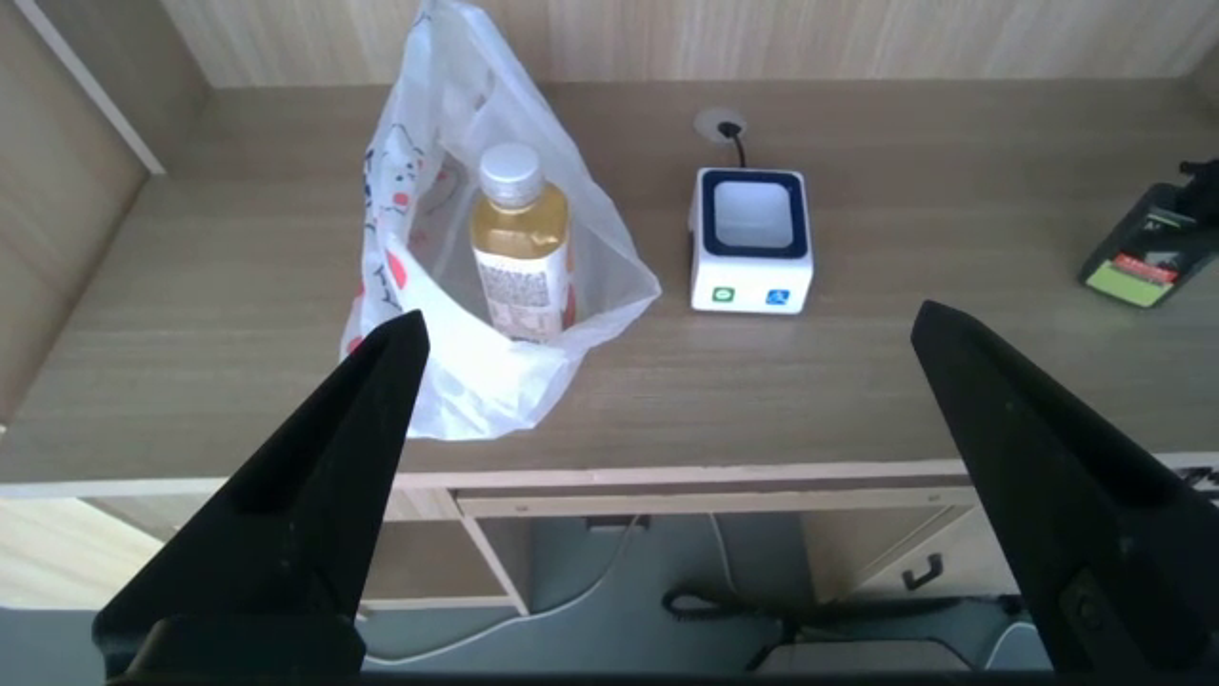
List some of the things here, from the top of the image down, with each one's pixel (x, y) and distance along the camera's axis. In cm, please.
1. white plastic bag: [459, 90]; 57.5 cm
2. black handheld device: [1170, 235]; 48.7 cm

